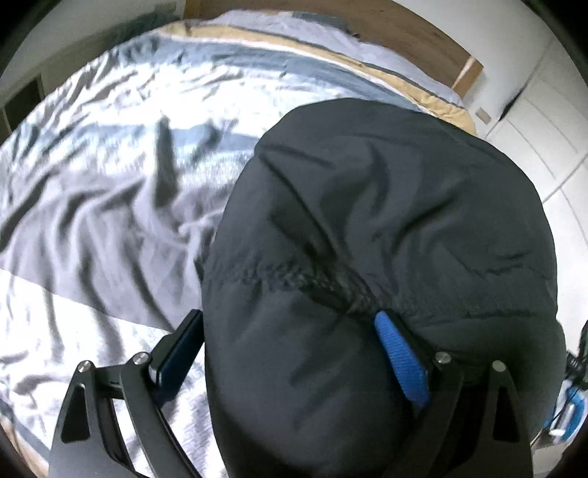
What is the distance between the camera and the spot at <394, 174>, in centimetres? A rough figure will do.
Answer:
Around 14 centimetres.
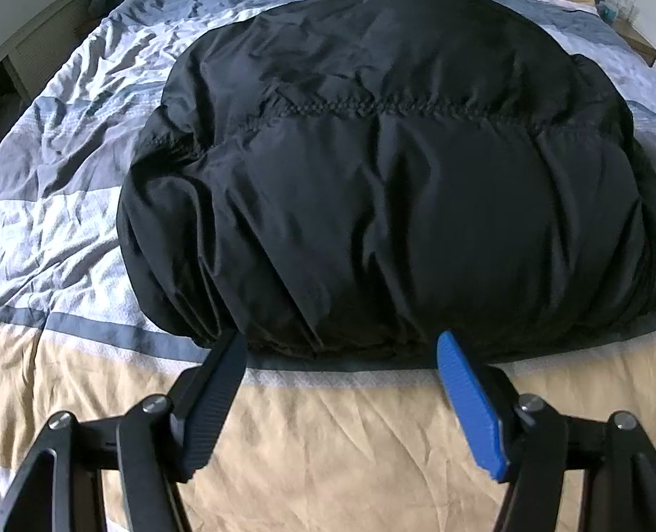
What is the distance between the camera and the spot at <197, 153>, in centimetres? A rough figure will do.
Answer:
Around 26 centimetres.
